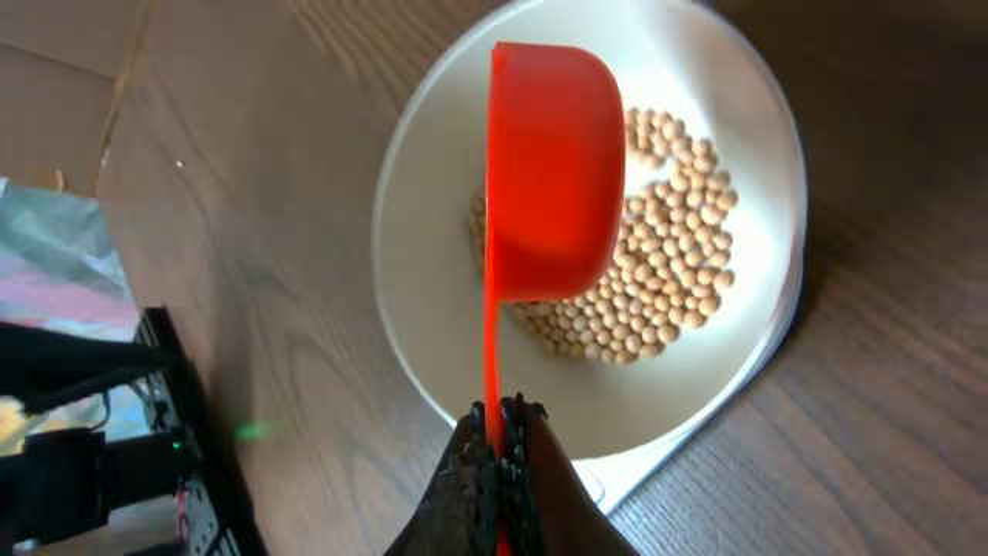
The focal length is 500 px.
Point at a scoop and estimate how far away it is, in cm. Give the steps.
Position in the image: (553, 110)
Edges: (487, 249), (612, 251)
Apparent span = √((612 - 487)² + (251 - 249)²) = 125 px
Physical span ≈ 2.7 cm
Depth = focal length · physical span / apparent span = 500 · 2.7 / 125 = 10.8 cm
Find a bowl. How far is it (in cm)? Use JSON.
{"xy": [690, 71], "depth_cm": 16.5}
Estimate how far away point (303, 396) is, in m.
0.433
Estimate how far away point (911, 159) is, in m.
0.197
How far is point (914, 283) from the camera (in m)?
0.194
